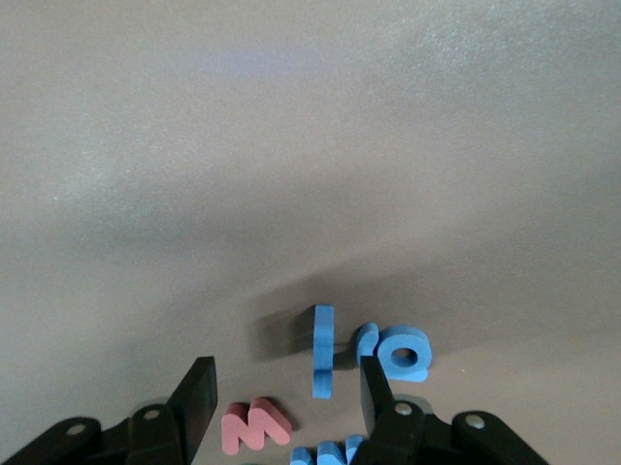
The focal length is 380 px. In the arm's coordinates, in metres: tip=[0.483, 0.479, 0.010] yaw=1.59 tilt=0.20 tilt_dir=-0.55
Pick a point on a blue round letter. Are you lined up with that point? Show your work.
Blue round letter: pixel (400, 353)
Going straight down, the gripper lands at: (292, 352)
Offset right in the picture ≈ 0.050 m
Offset up in the picture ≈ 0.003 m
Picture right, in the arm's axes = (cos(yaw), sin(yaw)) = (cos(1.59), sin(1.59)) = (-0.019, 1.000)
Picture up, in the arm's axes = (-sin(yaw), cos(yaw)) = (-1.000, -0.019)
Move = offset right × picture right + offset up × picture up = 0.050 × (-0.019, 1.000) + 0.003 × (-1.000, -0.019) = (-0.004, 0.050) m
New position = tip + move = (0.483, 0.479) + (-0.004, 0.050) = (0.479, 0.529) m
Distance to move = √((-0.004)² + 0.050²) = 0.050 m
Lined up (within 0.02 m)? 0.050 ≥ 0.02, so no
